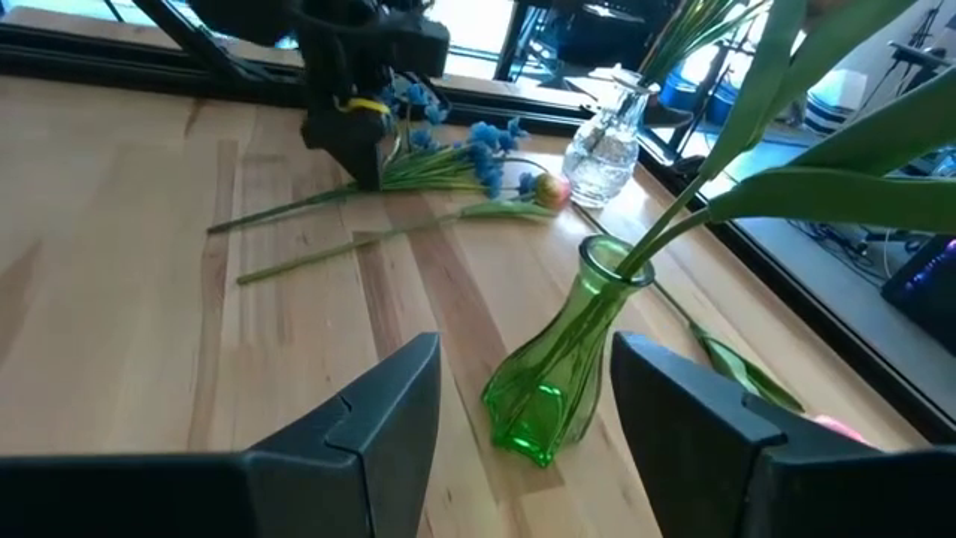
Would the broad leaf @ (825, 195) need a longer hook than the green vase @ (542, 389) to pull it in to the camera?
no

With the camera turned upside down around its lens axis, which side of the broad leaf @ (825, 195) would the green vase @ (542, 389) be on, left or right?
right

Would denying that the green vase @ (542, 389) is to the right of the broad leaf @ (825, 195) be a mistake?
no

